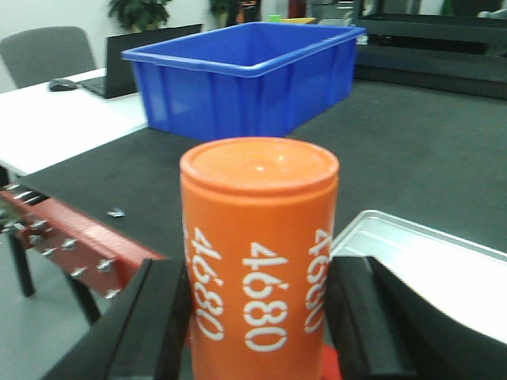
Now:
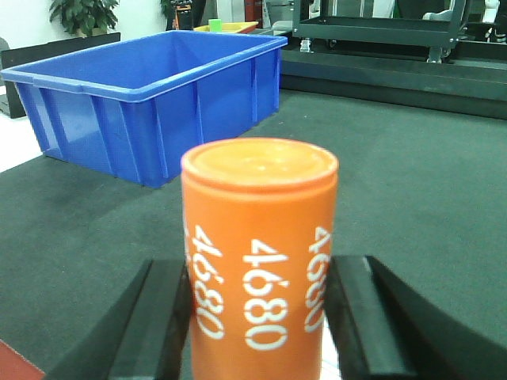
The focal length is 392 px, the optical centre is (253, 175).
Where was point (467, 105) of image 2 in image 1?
out of view
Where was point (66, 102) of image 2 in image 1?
[179, 79]
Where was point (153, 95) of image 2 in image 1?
[263, 72]
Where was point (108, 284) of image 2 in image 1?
hidden
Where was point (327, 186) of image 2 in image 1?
moved
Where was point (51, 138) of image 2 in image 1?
[160, 110]
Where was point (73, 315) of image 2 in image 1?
hidden
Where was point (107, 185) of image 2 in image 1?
hidden
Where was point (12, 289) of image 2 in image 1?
[158, 221]
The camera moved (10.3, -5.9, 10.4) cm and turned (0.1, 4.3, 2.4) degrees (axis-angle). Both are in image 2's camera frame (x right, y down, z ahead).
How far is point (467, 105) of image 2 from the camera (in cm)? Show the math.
Match in image 1: out of view, so can't triangulate
Depth by eye ~ 84.3 cm
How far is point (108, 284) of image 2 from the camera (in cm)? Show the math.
Match in image 1: hidden, so can't triangulate
Depth by eye ~ 46.2 cm
